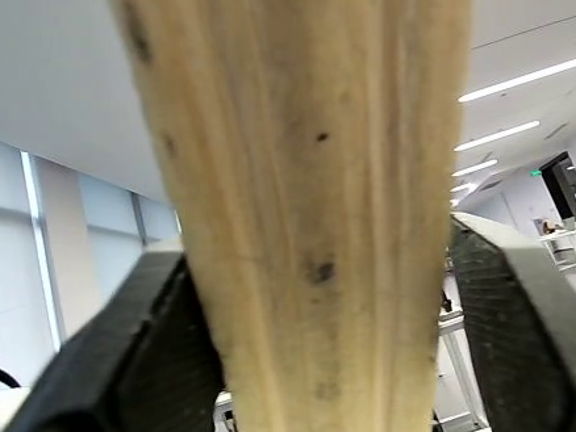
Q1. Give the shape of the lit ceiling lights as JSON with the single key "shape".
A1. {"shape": "long thin strip"}

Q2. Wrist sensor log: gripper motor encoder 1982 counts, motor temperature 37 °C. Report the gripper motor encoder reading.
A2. 1982 counts

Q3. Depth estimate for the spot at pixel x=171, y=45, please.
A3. Roughly 5.3 cm.

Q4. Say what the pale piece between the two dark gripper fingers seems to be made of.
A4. It seems to be made of wood, with visible grain and dark knots.

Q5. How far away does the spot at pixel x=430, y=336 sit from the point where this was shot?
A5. Around 7.3 cm.

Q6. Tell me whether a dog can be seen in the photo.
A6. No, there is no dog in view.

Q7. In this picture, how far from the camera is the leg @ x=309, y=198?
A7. 5.9 cm from the camera.

